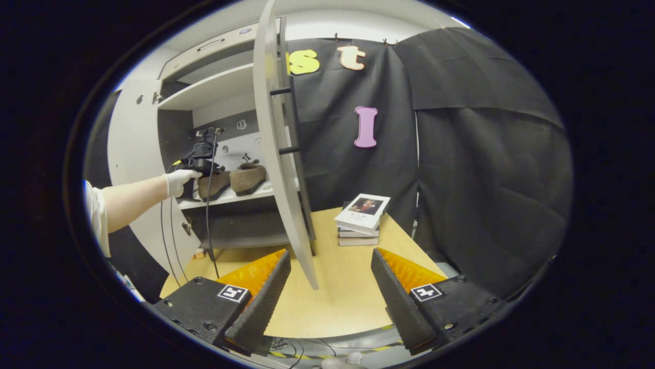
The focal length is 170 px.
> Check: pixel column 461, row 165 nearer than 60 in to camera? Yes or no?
yes
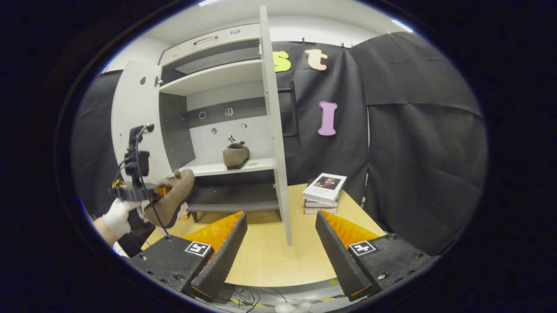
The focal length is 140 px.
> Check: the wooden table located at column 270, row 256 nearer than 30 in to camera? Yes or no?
yes
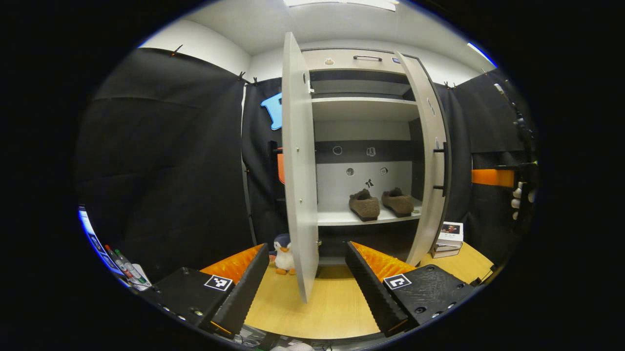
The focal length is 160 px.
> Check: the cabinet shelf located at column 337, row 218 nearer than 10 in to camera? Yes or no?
no
